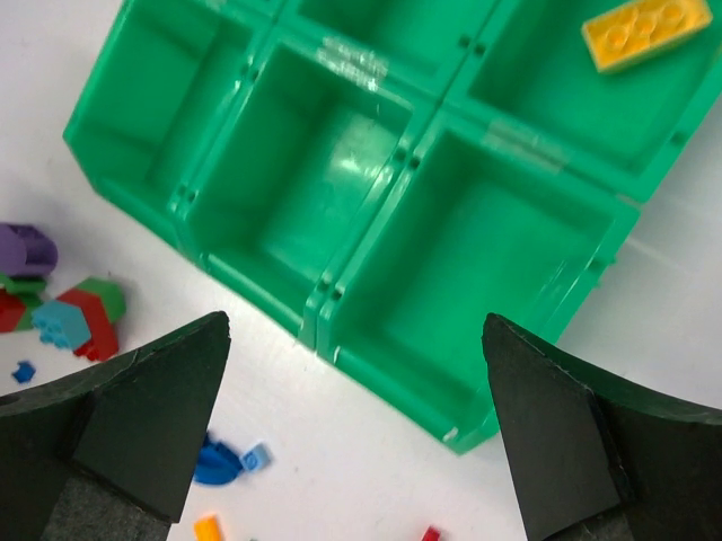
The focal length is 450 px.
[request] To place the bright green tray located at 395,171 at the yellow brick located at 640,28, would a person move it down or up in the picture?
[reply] up
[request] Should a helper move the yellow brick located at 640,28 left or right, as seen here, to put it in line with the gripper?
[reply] left
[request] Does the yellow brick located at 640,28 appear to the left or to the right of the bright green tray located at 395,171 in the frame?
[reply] right
